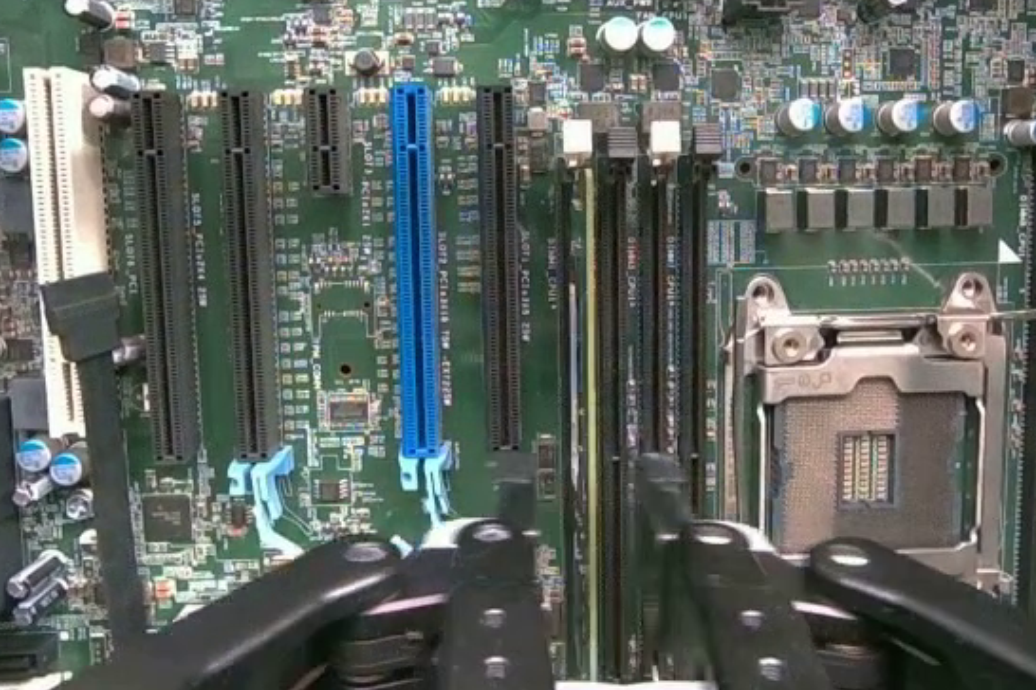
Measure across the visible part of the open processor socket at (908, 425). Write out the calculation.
True span ≈ 7.3 cm
Edges: (735, 419), (1003, 429)
Apparent span = √((1003 − 735)² + (429 − 419)²) = 268 px
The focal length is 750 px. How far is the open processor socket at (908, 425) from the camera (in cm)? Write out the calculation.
Distance from the camera = focal length × true span ÷ apparent span = 750 × 7.3 ÷ 268 = 20.4 cm
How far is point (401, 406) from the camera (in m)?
0.185
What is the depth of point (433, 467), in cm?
17.9
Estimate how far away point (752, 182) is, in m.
0.190
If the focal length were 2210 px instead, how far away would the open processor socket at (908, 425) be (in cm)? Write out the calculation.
Distance from the camera = focal length × true span ÷ apparent span = 2210 × 7.3 ÷ 268 = 60.2 cm
